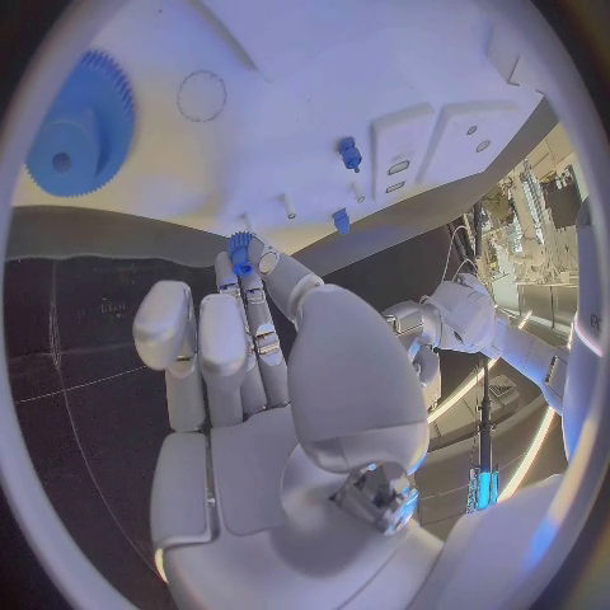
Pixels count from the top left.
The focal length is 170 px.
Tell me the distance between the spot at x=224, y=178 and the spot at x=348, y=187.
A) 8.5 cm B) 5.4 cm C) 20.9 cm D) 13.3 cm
D
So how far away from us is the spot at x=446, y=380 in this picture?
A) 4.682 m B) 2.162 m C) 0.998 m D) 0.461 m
C
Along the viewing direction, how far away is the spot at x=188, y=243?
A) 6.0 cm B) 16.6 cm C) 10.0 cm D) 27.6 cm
B
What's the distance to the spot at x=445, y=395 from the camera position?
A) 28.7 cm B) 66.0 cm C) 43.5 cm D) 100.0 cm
D
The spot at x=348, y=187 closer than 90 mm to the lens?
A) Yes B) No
B
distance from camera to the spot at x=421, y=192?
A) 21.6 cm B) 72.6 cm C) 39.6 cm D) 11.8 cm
A
